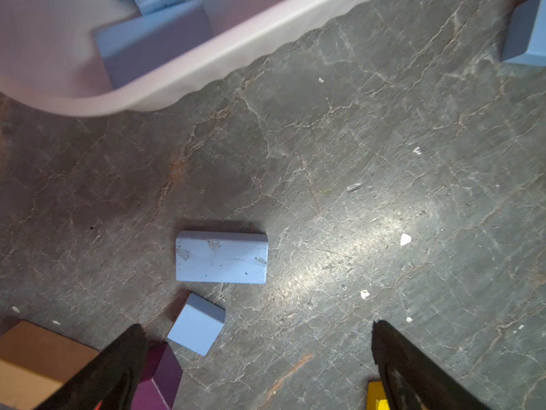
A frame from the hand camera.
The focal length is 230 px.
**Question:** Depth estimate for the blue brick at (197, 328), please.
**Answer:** 16.0 centimeters

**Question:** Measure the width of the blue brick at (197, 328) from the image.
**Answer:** 3.0 centimeters

